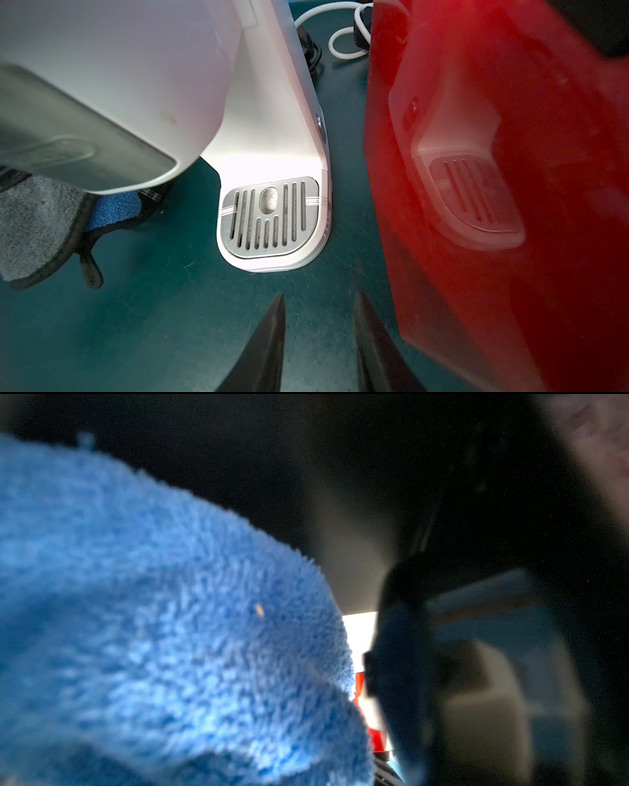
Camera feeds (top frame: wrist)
The longest measurement of the drip grille located at column 273, row 216 is around 105 mm.
The physical width of the drip grille located at column 273, row 216 comes out to 72 mm.
